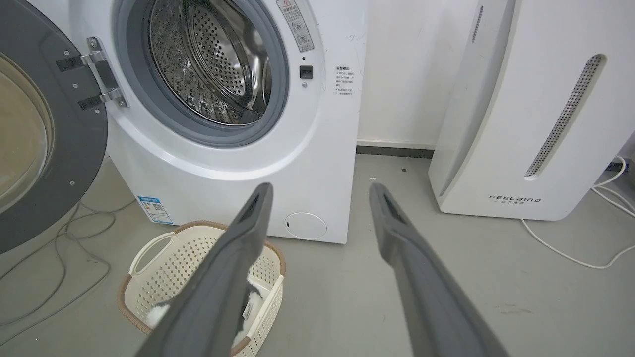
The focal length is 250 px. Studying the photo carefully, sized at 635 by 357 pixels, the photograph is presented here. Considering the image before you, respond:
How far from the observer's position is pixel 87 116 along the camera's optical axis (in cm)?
45.7

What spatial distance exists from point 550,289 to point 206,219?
0.917 meters

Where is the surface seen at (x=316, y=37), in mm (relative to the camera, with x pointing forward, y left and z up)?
(381, 0, 216)

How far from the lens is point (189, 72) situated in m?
0.743

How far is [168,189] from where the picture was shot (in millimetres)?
640

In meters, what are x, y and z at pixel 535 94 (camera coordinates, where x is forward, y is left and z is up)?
(0.501, -0.463, 0.171)

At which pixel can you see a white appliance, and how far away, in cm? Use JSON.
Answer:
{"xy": [520, 123], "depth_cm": 54.5}

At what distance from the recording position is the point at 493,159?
0.618m

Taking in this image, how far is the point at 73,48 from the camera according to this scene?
41.4cm

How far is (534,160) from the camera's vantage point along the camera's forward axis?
0.597 meters

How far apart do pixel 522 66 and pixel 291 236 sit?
25.82 inches

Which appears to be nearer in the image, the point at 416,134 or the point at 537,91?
the point at 537,91

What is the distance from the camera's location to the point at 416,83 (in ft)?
2.819

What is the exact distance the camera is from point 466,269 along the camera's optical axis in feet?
2.083

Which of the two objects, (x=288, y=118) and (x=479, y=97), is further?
(x=479, y=97)

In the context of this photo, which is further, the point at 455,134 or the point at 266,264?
the point at 455,134

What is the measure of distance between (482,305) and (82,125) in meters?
0.936

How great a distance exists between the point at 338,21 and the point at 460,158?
0.531 m
